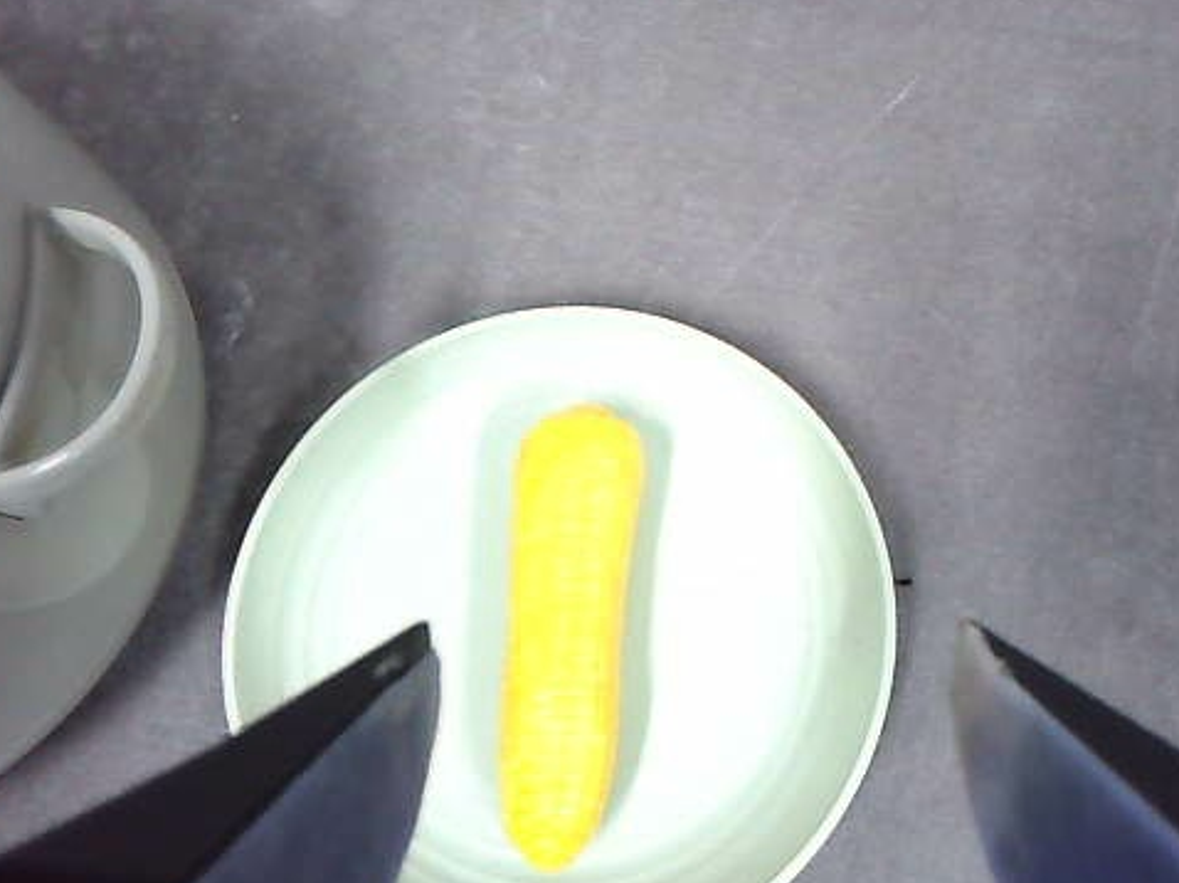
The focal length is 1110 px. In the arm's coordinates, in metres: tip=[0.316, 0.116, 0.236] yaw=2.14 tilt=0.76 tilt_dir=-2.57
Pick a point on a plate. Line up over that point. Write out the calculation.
Plate: pixel (763, 612)
Going straight down, the gripper lands at: (688, 796)
Offset right in the picture ≈ 0.023 m
Offset up in the picture ≈ 0.055 m
Picture right, in the arm's axes = (cos(yaw), sin(yaw)) = (cos(2.14), sin(2.14)) = (-0.539, 0.842)
Picture up, in the arm's axes = (-sin(yaw), cos(yaw)) = (-0.842, -0.539)
Move = offset right × picture right + offset up × picture up = 0.023 × (-0.539, 0.842) + 0.055 × (-0.842, -0.539) = (-0.059, -0.010) m
Target = tip + move = (0.316, 0.116) + (-0.059, -0.010) = (0.257, 0.106) m
Length of the move = √((-0.059)² + (-0.010)²) = 0.060 m
Lined up before moving (within 0.02 m)? 0.060 ≥ 0.02, so no
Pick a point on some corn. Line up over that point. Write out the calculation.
Corn: pixel (583, 464)
Going straight down, the gripper lands at: (688, 796)
Offset right in the picture ≈ -0.032 m
Offset up in the picture ≈ 0.091 m
Picture right, in the arm's axes = (cos(yaw), sin(yaw)) = (cos(2.14), sin(2.14)) = (-0.539, 0.842)
Picture up, in the arm's axes = (-sin(yaw), cos(yaw)) = (-0.842, -0.539)
Move = offset right × picture right + offset up × picture up = -0.032 × (-0.539, 0.842) + 0.091 × (-0.842, -0.539) = (-0.059, -0.076) m
Target = tip + move = (0.316, 0.116) + (-0.059, -0.076) = (0.257, 0.040) m
Length of the move = √((-0.059)² + (-0.076)²) = 0.096 m
Lined up before moving (within 0.02 m)? 0.096 ≥ 0.02, so no
